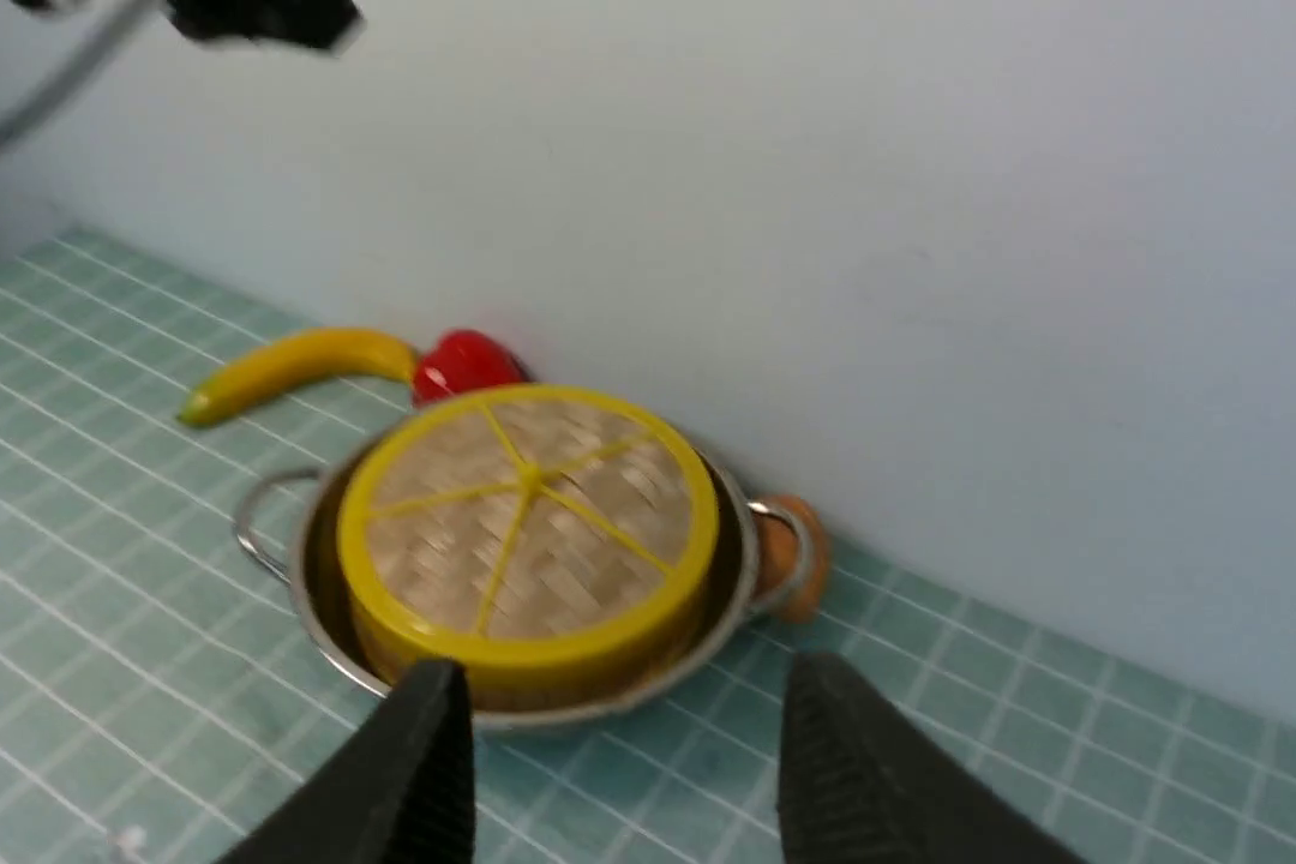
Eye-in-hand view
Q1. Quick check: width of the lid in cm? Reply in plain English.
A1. 20.9 cm or so.

